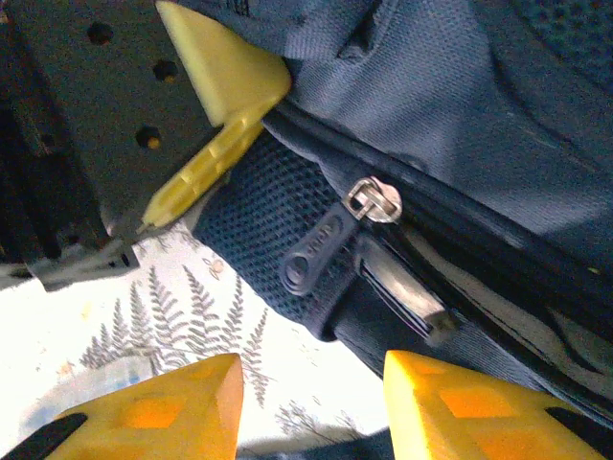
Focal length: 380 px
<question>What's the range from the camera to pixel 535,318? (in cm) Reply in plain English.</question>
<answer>Judging by eye, pixel 535,318 is 9.5 cm from the camera.</answer>
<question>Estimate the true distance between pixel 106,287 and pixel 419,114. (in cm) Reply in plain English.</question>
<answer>The direct distance between pixel 106,287 and pixel 419,114 works out to 25.4 cm.</answer>
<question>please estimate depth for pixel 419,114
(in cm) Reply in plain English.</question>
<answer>The distance from the camera to pixel 419,114 is 9.2 cm.</answer>
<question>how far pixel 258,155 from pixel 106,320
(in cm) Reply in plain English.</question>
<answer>Taking depth into account, pixel 258,155 and pixel 106,320 are 20.2 cm apart.</answer>
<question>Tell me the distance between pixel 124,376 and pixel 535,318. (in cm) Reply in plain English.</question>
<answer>The real-world distance between pixel 124,376 and pixel 535,318 is approximately 21.5 cm.</answer>
